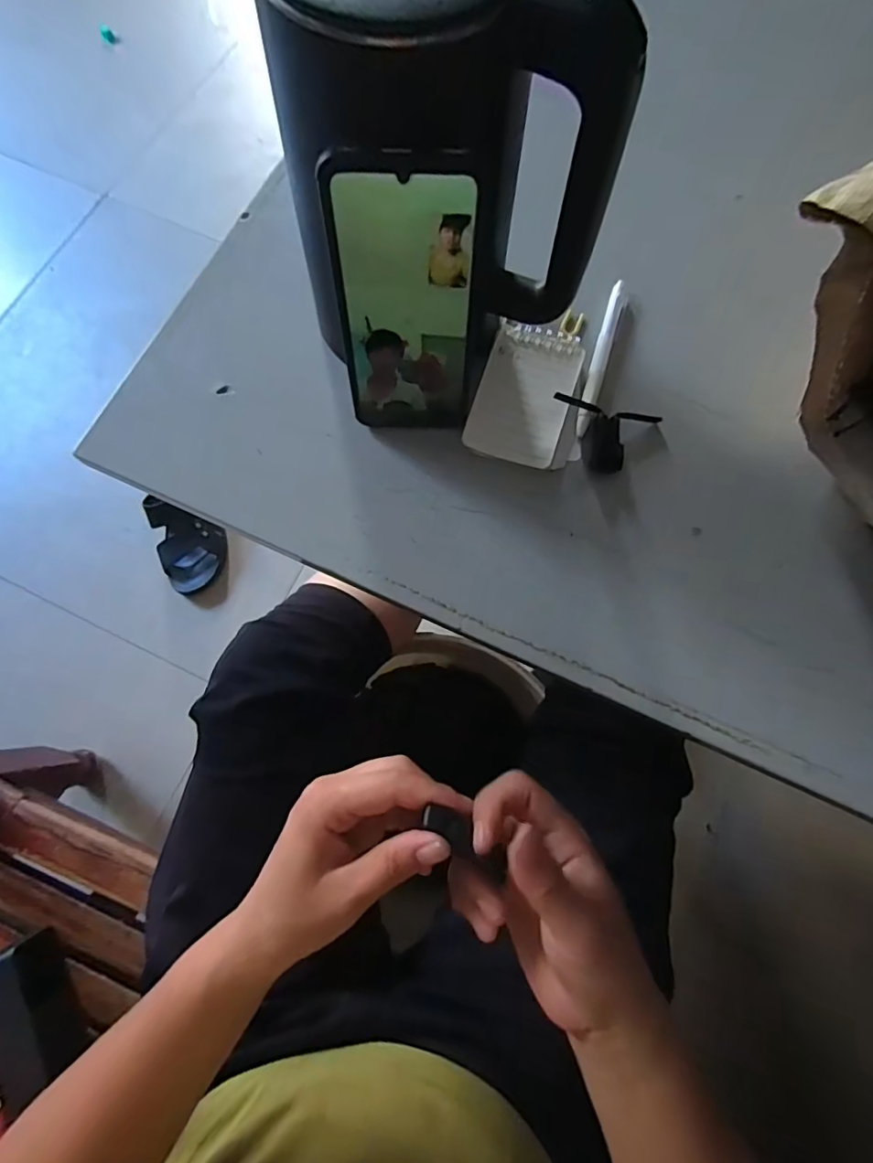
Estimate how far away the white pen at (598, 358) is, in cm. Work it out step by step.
Edge pixels: (622, 280), (578, 438)
Physical size across the view ~ 12.3 cm
Size in pixels = sqrt((622 - 578)**2 + (438 - 280)**2) = 164 px
Focal length ~ 530 px
Distance = focal length * physical size / size in pixels = 530 * 12.3 / 164 = 39.8 cm
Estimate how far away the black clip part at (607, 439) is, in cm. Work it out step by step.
Edge pixels: (553, 395), (661, 421)
Physical size across the view ~ 7.9 cm
Size in pixels = sqrt((661 - 553)**2 + (421 - 395)**2) = 111 px
Distance = focal length * physical size / size in pixels = 530 * 7.9 / 111 = 37.7 cm
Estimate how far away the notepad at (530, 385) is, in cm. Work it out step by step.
Edge pixels: (555, 324), (509, 462)
Physical size across the view ~ 10.8 cm
Size in pixels = sqrt((555 - 509)**2 + (462 - 324)**2) = 145 px
Distance = focal length * physical size / size in pixels = 530 * 10.8 / 145 = 39.5 cm
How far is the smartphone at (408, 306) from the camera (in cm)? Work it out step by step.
Edge pixels: (397, 155), (397, 427)
Physical size across the view ~ 16.3 cm
Size in pixels = 427 - 155 = 272 px
Distance = focal length * physical size / size in pixels = 530 * 16.3 / 272 = 31.8 cm
